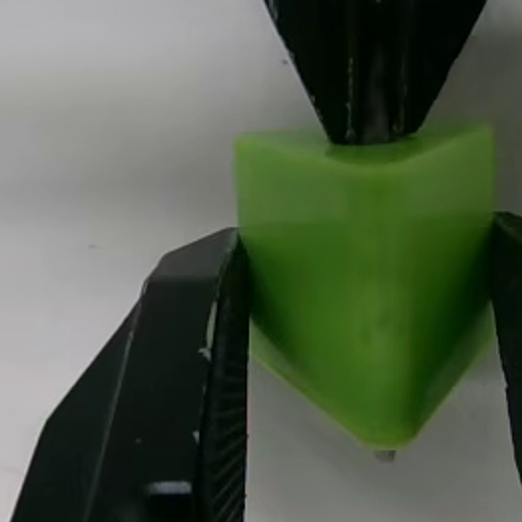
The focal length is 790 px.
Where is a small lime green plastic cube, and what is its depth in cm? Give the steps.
Location: (363, 256)
Endpoints: (365, 147), (373, 446)
Size in the image = √((373 - 365)² + (446 - 147)²) = 299 px
Actual size ≈ 3.1 cm
Distance from the camera = focal length × actual size / size in the image = 790 × 3.1 / 299 = 8.2 cm
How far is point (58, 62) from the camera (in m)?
0.107
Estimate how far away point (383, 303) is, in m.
0.077
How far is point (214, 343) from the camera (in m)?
0.071
